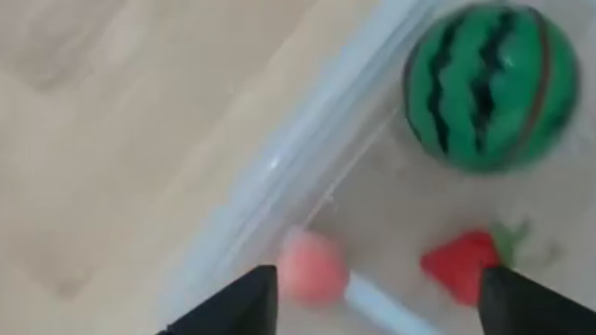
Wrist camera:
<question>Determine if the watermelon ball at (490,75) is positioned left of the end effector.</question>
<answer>no</answer>
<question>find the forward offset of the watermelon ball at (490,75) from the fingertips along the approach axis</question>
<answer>approx. 62 mm</answer>
